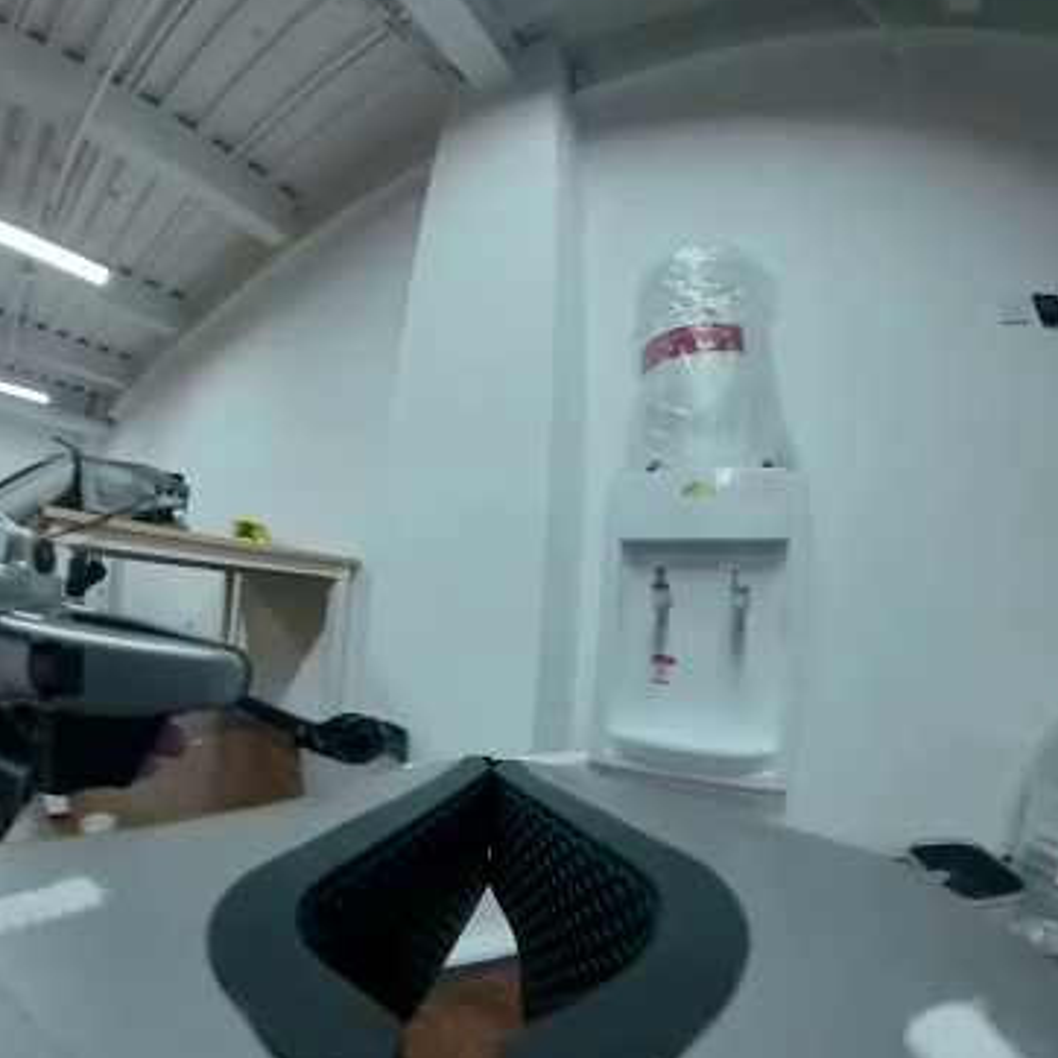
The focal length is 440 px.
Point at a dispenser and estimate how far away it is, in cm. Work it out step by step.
Position in the image: (705, 603)
Opposite edges: (602, 617), (804, 632)
Size in pixels = √((804 - 602)² + (632 - 617)²) = 203 px
True size ≈ 29.4 cm
Distance from the camera = focal length · true size / size in pixels = 440 · 29.4 / 203 = 63.7 cm
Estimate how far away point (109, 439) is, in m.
4.442
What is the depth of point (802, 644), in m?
0.526
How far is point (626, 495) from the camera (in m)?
0.674
